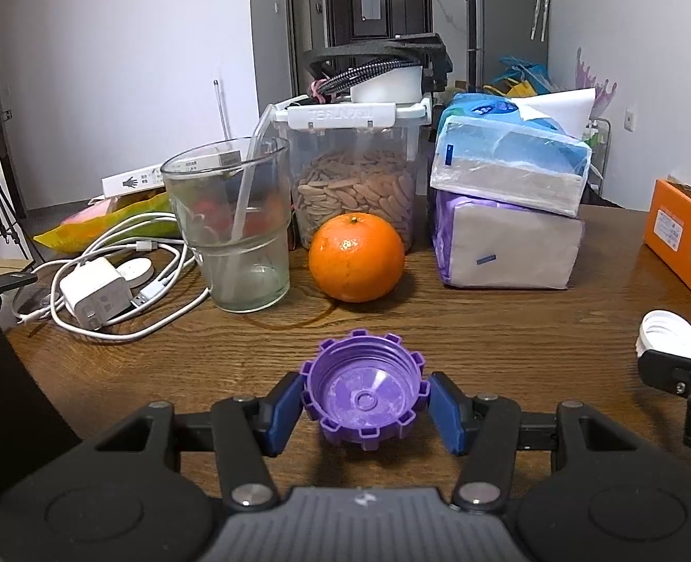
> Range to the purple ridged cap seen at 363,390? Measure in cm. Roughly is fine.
~16 cm
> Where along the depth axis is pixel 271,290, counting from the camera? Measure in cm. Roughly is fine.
~26 cm
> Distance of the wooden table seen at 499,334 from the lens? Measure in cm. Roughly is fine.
~22 cm
